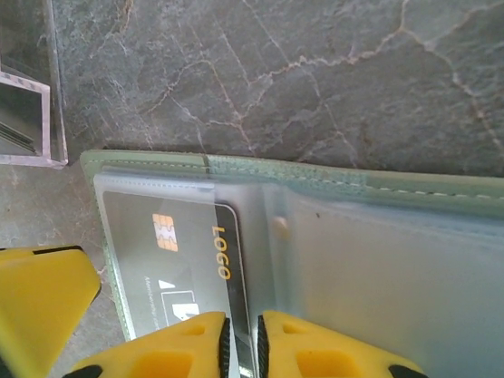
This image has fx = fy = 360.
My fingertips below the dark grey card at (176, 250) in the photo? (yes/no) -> Yes
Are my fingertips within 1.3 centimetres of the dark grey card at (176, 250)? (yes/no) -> No
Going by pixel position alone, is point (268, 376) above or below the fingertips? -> Below
